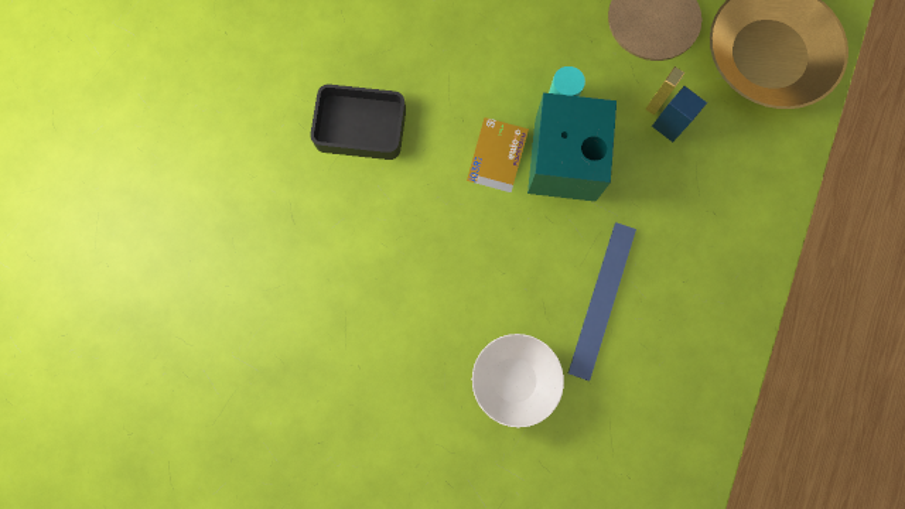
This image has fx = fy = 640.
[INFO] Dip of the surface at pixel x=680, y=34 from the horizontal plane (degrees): 0
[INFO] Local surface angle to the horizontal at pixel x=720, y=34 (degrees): 34
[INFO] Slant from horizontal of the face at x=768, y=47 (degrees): 0
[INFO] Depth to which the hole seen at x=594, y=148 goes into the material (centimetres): 4.7
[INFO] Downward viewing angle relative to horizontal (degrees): 78
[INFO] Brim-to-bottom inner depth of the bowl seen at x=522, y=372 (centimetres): 3.2
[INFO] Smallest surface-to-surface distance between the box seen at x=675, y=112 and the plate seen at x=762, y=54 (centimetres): 5.3
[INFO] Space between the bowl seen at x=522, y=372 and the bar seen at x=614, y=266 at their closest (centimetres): 1.9
